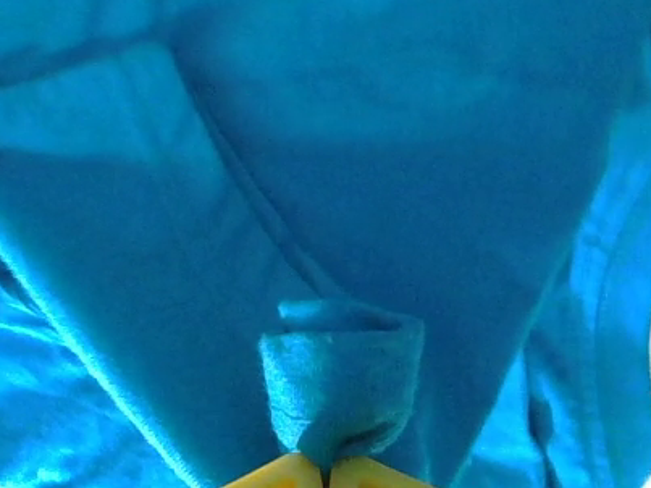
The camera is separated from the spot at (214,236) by 204 mm.
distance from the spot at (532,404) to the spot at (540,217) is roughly 58 mm
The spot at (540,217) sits 182 mm from the camera.
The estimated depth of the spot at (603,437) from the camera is 190 mm.
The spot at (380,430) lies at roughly 91 mm from the camera.
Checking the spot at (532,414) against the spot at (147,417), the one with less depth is the spot at (147,417).
